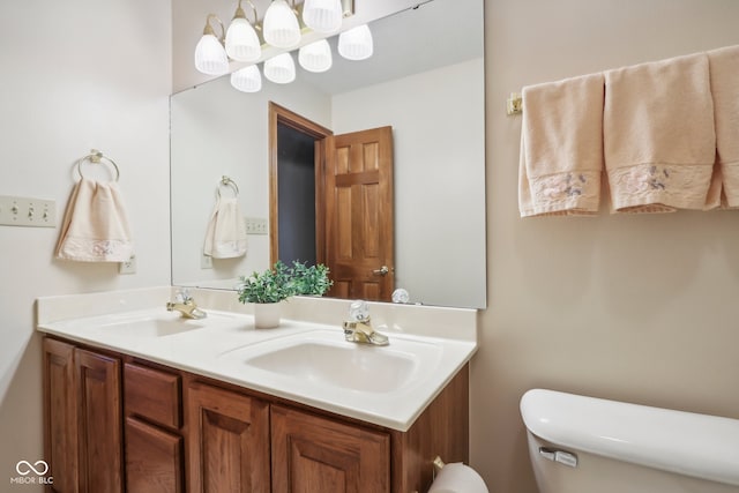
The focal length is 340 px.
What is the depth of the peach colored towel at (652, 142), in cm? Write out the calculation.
Endpoints: (659, 60), (659, 209)
Physical size ≈ 31.6 cm
Size in the image = 209 − 60 = 149 px
Distance = focal length × physical size ÷ size in the image = 340 × 31.6 ÷ 149 = 72.1 cm
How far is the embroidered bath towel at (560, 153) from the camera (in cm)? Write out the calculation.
Endpoints: (561, 80), (559, 214)
Physical size ≈ 32.0 cm
Size in the image = √((561 − 559)² + (214 − 80)²) = 134 px
Distance = focal length × physical size ÷ size in the image = 340 × 32.0 ÷ 134 = 81.2 cm
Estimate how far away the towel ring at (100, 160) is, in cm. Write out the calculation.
Endpoints: (75, 165), (120, 170)
Physical size ≈ 18.6 cm
Size in the image = √((120 − 75)² + (170 − 165)²) = 45 px
Distance = focal length × physical size ÷ size in the image = 340 × 18.6 ÷ 45 = 140.5 cm
